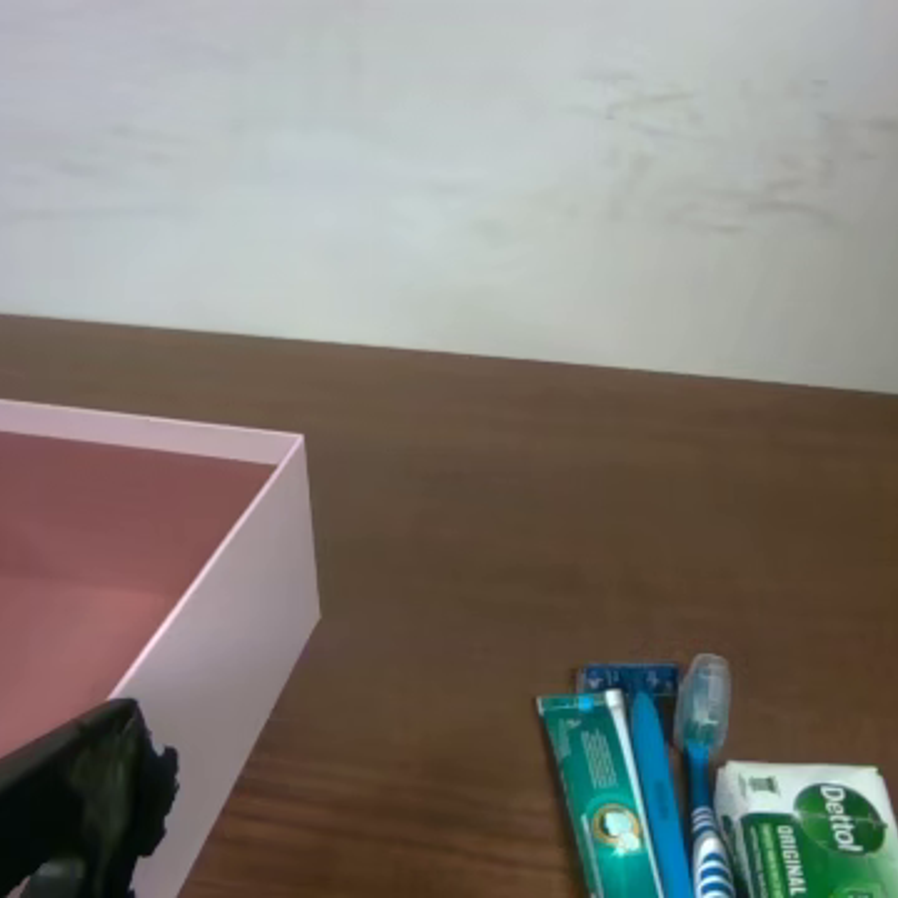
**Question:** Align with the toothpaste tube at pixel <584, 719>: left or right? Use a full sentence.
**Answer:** In this image, the toothpaste tube at pixel <584, 719> sits on the gripper's right.

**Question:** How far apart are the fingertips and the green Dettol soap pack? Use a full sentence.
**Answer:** The green Dettol soap pack is located 19.4 centimeters from the end effector's fingertips.

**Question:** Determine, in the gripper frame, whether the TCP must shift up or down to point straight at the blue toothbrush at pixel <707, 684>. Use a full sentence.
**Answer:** In the gripper's frame, pointing straight at the blue toothbrush at pixel <707, 684> requires the gripper to move down.

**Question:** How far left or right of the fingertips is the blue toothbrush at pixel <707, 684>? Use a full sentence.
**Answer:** The lateral shift required before the jaws line up with the blue toothbrush at pixel <707, 684> is 6.2 centimeters right.

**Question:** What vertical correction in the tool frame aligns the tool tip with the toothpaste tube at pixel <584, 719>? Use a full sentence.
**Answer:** The up/down move of the end effector in its own frame that lines it up with the toothpaste tube at pixel <584, 719> is 15.0 centimeters down.

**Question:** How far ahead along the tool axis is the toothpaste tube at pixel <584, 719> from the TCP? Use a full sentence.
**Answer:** Only counting the approach direction, the toothpaste tube at pixel <584, 719> is forward of the fingertip plane by 16.4 centimeters.

